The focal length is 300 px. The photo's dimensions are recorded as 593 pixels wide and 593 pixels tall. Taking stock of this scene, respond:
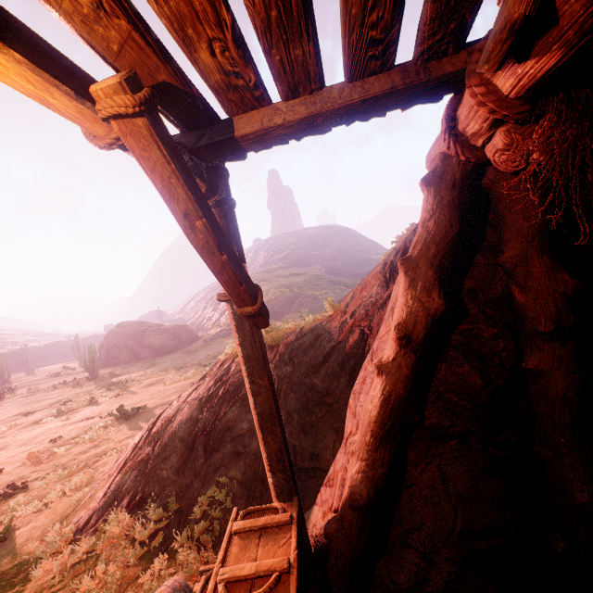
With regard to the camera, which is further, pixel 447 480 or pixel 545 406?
pixel 447 480

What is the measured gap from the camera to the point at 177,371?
71.5 ft

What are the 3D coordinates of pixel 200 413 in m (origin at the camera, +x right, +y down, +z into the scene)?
(-1.88, 2.30, 5.81)

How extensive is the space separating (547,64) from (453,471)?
2945 millimetres

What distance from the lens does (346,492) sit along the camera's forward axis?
2754 millimetres

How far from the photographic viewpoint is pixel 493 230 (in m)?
2.79

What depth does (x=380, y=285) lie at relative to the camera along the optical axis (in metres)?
5.71

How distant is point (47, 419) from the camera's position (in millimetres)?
14250

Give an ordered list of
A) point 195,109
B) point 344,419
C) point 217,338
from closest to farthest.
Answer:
point 195,109 < point 344,419 < point 217,338

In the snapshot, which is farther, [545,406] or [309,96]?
[545,406]

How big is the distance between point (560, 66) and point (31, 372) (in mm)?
64014

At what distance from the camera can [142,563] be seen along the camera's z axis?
168 inches

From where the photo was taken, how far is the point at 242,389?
5.73m

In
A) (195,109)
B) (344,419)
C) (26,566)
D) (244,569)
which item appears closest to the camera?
(195,109)

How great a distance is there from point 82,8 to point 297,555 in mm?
3590

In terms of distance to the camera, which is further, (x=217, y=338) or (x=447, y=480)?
(x=217, y=338)

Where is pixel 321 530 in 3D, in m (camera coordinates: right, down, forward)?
(0.27, 2.61, 3.31)

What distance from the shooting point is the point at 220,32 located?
5.08ft

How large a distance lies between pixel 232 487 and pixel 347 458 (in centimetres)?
236

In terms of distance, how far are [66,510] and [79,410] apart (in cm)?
1121

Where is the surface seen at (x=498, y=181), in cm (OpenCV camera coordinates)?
(160, -91, 235)

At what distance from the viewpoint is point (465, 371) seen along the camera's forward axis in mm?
2668

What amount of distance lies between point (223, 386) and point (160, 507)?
6.98 ft
